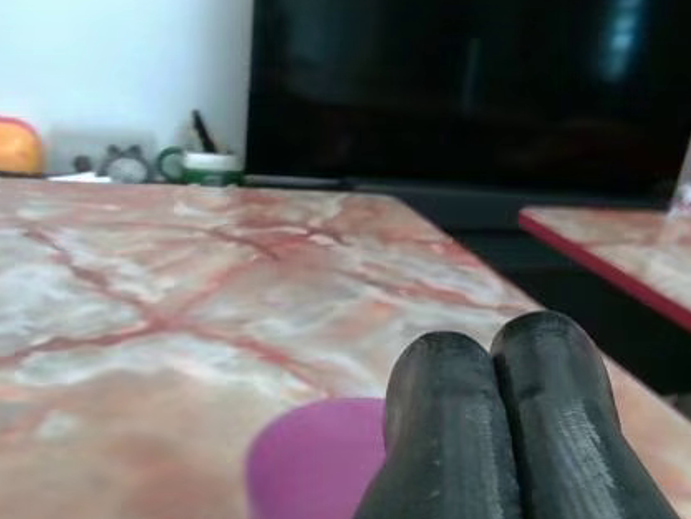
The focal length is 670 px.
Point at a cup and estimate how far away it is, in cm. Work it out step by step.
Position in the image: (179, 164)
Edge pixels: (156, 164), (242, 170)
Size in pixels = sqrt((242 - 156)^2 + (170 - 164)^2) = 86 px
True size ≈ 15.4 cm
Distance = focal length * true size / size in pixels = 670 * 15.4 / 86 = 120.0 cm
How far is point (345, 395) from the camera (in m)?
0.391
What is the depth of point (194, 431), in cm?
33.5
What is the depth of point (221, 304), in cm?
47.0
